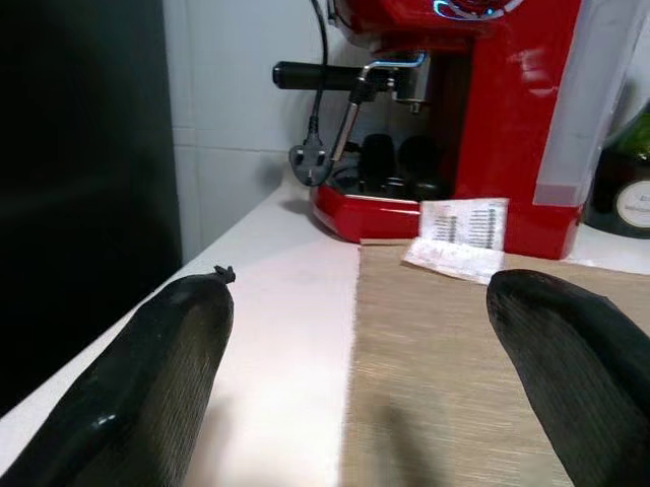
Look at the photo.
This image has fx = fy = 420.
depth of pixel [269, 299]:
27.2 centimeters.
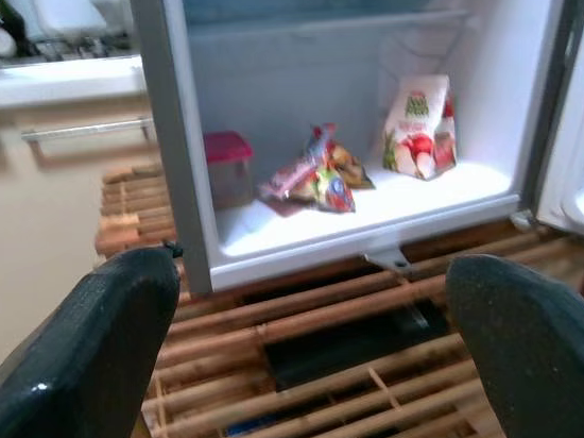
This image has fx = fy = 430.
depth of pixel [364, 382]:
56.6 centimeters.
